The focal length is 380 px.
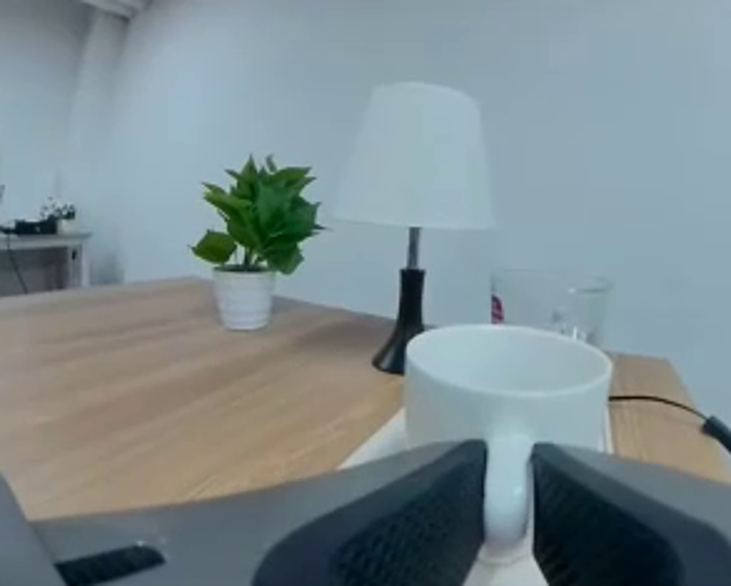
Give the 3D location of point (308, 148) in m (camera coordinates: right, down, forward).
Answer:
(-0.237, -0.540, 1.432)

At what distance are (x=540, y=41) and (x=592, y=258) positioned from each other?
669 mm

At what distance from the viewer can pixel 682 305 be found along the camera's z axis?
0.744 meters

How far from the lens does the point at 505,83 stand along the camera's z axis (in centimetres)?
95.5

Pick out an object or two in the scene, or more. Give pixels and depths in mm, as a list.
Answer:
- lamp (420, 165): 389 mm

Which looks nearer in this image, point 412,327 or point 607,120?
point 412,327

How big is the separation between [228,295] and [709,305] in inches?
43.05

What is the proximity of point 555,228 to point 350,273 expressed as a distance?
0.726 meters

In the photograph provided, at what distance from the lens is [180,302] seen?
83.6 centimetres

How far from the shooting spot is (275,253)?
2.127ft

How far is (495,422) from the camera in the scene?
10.7cm

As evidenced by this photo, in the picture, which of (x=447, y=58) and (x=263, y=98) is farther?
(x=263, y=98)

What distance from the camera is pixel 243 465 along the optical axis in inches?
12.23

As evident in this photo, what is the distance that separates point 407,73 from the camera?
1145 millimetres

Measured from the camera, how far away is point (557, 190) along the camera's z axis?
91.0cm

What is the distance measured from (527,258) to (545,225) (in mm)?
107

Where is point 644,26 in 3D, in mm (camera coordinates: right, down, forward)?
(705, -746, 681)

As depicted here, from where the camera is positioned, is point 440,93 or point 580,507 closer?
point 580,507
